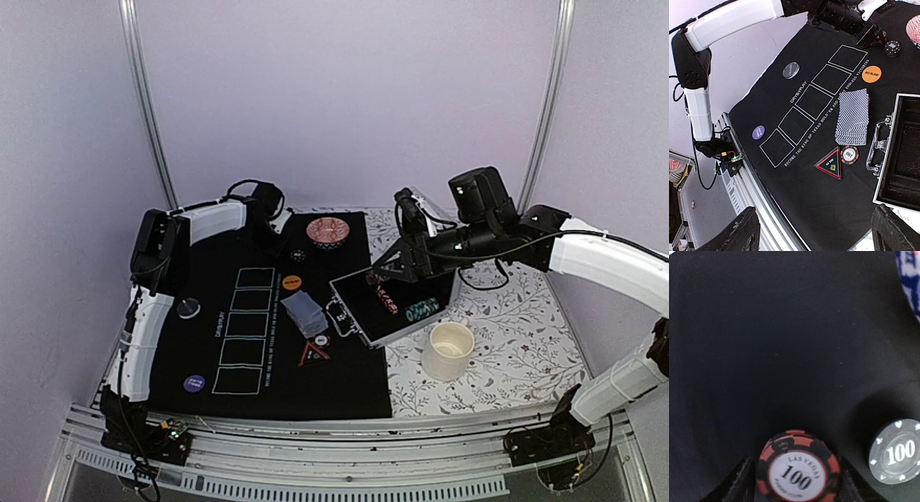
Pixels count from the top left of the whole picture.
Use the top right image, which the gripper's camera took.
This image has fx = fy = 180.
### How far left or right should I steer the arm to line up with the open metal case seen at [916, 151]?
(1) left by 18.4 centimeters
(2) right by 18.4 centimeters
(2) right by 18.4 centimeters

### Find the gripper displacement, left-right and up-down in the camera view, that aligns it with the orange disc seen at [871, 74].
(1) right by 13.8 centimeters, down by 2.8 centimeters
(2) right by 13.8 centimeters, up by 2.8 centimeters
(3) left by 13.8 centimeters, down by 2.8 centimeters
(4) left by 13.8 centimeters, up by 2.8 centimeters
(2) right by 13.8 centimeters, up by 2.8 centimeters

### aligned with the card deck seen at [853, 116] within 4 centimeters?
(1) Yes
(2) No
(2) No

